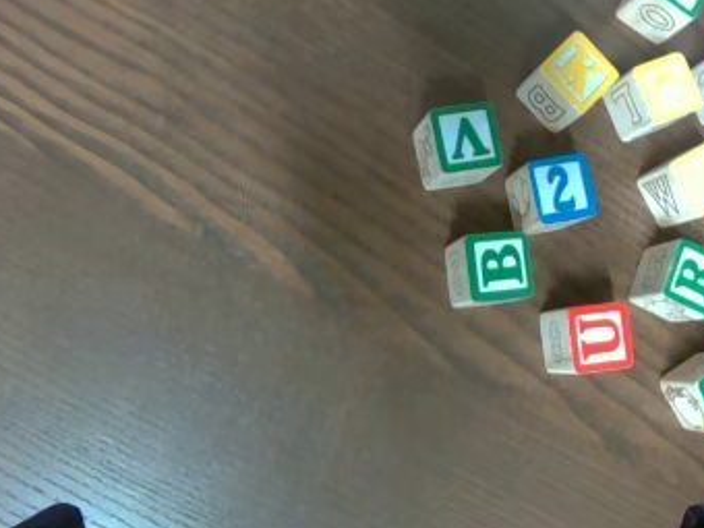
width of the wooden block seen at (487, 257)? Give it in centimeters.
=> 3.7 centimeters
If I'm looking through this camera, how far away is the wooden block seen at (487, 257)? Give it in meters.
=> 0.297 meters
